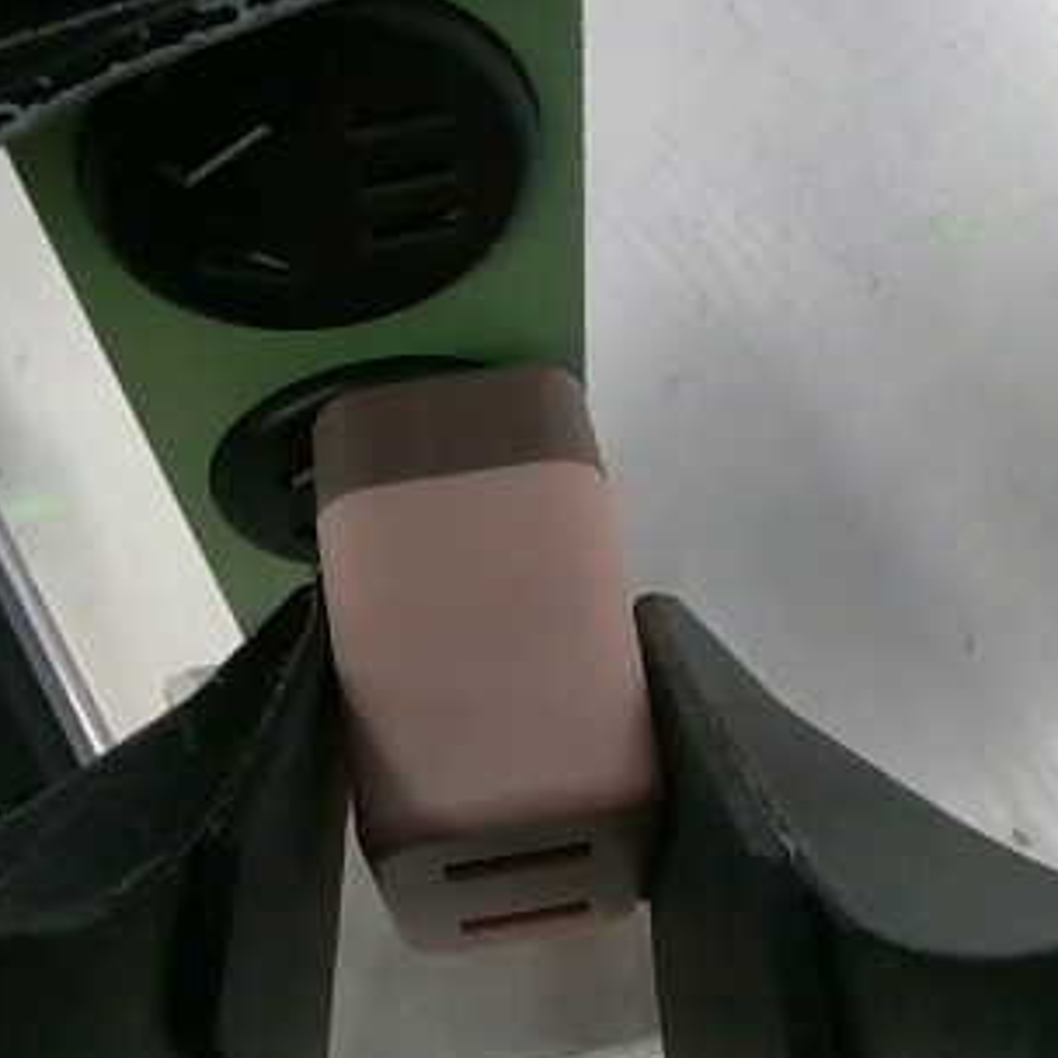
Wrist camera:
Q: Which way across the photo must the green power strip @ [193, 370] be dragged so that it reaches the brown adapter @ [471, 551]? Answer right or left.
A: right
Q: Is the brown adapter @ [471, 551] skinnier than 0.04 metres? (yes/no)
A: yes
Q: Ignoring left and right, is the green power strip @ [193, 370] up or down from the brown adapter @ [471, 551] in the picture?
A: up
